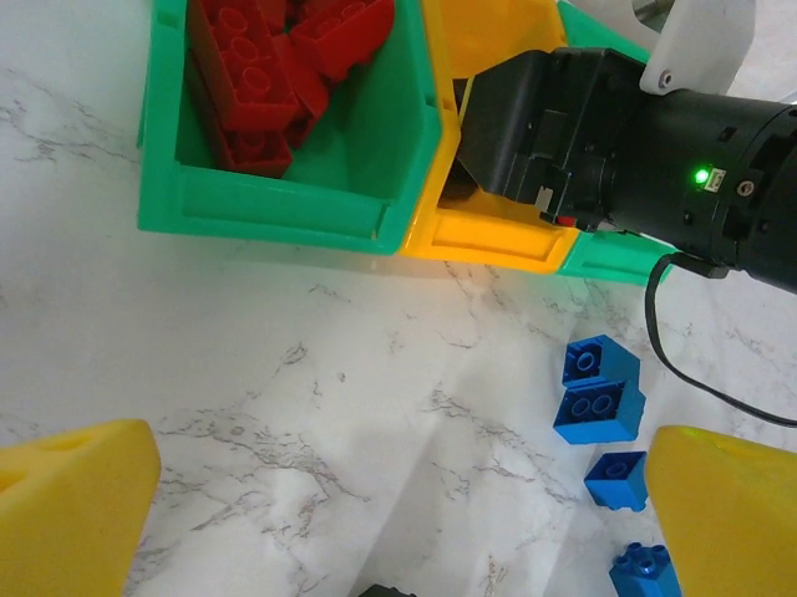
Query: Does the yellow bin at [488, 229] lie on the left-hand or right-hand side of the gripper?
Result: right
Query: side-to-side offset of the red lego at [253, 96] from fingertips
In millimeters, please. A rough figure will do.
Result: left by 68
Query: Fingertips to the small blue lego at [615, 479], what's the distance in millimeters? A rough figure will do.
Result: 261
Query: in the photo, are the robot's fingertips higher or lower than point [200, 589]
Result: higher
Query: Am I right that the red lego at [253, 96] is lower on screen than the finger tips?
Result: no
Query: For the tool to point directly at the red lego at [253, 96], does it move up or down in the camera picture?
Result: up
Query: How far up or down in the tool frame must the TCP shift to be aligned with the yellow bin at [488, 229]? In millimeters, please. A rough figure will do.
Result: down by 29
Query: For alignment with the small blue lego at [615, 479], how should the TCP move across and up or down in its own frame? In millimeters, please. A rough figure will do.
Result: right by 133; down by 176
